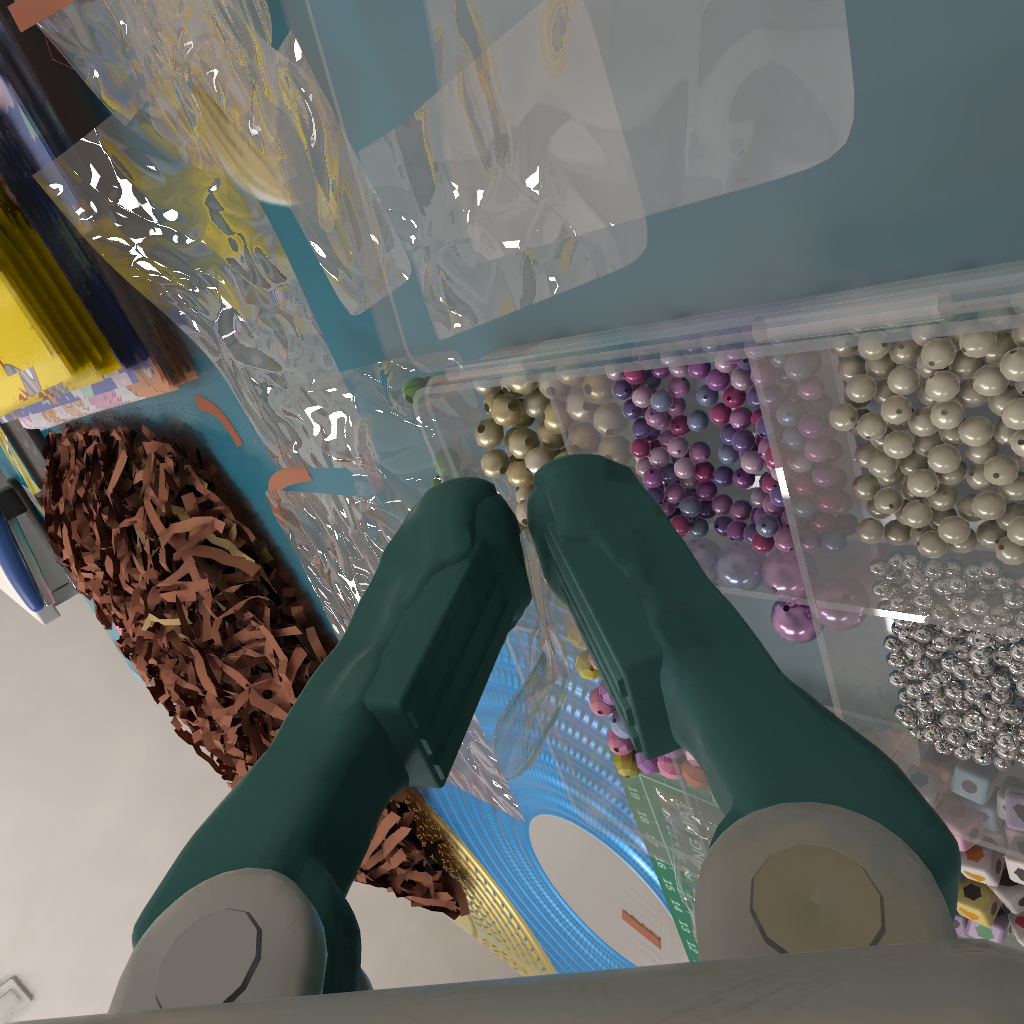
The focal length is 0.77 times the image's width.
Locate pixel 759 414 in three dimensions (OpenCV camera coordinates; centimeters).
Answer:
(4.3, -1.7, 13.8)

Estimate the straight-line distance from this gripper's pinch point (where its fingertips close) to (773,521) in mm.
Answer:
46

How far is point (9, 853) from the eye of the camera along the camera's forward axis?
1.883 meters

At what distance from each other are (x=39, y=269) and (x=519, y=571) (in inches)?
9.85

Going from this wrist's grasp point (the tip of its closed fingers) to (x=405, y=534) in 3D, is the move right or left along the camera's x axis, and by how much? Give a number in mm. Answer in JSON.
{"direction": "left", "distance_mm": 18}

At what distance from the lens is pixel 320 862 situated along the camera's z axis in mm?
81

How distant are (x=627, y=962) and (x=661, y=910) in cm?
6.6

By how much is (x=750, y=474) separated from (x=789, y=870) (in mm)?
95

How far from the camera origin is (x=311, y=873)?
78 mm

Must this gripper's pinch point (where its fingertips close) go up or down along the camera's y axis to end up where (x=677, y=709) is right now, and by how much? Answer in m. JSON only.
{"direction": "down", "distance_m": 0.019}

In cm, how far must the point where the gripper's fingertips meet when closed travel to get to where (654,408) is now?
4.1

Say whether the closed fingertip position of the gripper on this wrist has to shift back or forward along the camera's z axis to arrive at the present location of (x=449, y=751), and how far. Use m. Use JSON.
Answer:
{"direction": "back", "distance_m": 0.026}

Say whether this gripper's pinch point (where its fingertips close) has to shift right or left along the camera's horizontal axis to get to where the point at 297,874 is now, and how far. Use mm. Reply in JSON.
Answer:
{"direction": "left", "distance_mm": 24}

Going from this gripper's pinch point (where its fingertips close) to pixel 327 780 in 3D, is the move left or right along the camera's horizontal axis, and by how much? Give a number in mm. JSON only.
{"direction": "left", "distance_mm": 22}

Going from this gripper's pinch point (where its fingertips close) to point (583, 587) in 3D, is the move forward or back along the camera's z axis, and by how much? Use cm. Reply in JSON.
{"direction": "back", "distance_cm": 2.7}

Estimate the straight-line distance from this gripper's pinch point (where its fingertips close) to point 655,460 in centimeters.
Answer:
4.3

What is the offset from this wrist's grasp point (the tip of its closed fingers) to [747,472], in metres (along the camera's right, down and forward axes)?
(0.039, -0.009, 0.019)

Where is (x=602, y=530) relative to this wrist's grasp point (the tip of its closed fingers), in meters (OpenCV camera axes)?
(0.009, 0.001, -0.021)

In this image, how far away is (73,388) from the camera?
33.2 cm

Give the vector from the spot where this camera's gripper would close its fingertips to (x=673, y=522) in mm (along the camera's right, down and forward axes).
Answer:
(29, 0, 34)
